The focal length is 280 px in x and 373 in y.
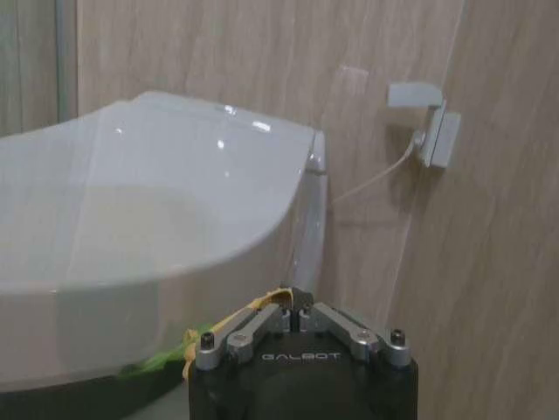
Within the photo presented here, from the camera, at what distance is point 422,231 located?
2.041 ft

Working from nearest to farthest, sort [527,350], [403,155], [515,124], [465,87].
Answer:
1. [527,350]
2. [515,124]
3. [465,87]
4. [403,155]

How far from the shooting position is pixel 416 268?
61.6cm

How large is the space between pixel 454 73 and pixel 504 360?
0.472 m

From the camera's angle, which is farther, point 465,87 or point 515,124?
point 465,87

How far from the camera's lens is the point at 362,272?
0.716 m

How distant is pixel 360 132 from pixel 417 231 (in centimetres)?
21.6

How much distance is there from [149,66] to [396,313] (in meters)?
0.782

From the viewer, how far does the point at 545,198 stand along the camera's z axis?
313 millimetres

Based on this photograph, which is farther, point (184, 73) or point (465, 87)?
point (184, 73)

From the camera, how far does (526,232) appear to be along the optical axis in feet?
1.085

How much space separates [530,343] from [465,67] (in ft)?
1.433

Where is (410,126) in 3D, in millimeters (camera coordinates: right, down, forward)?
(303, -159, 671)

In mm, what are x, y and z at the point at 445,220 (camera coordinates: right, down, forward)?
(307, 6, 532)

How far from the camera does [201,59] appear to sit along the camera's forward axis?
0.725 m

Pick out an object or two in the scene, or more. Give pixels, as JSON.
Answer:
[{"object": "glossy lid", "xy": [156, 200]}]

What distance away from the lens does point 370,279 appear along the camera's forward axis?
2.331ft

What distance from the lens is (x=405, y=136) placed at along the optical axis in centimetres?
66.1
